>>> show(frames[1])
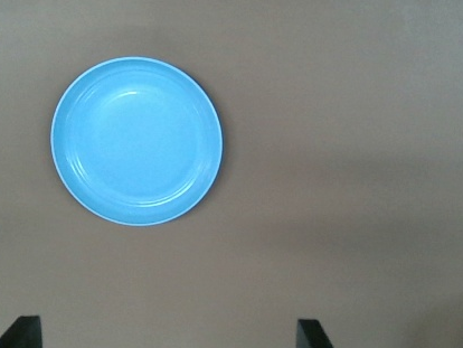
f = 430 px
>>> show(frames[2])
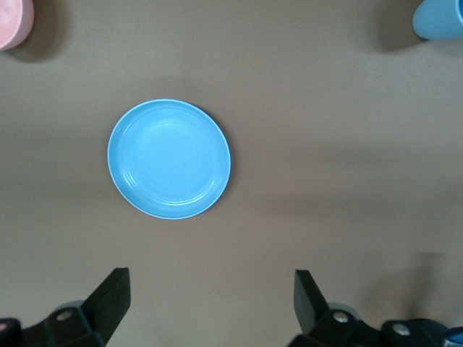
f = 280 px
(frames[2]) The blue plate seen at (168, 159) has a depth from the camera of 466 mm.
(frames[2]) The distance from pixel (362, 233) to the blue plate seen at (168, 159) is 366 mm.
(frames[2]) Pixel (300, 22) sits 406 mm from the camera.
